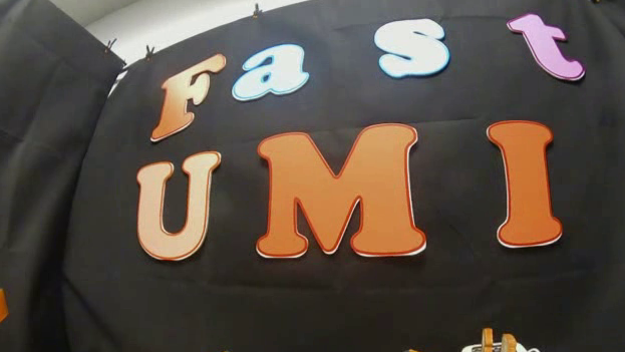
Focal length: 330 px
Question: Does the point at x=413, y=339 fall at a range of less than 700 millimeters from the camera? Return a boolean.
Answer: True

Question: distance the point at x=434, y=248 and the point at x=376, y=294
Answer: ~14.5 centimeters

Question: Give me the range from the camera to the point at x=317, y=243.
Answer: ~62.0 centimeters

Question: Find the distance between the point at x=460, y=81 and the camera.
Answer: ~66.5 centimeters

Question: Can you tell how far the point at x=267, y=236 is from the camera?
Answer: ~65.3 centimeters

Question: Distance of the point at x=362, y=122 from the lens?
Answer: ~69.9 centimeters

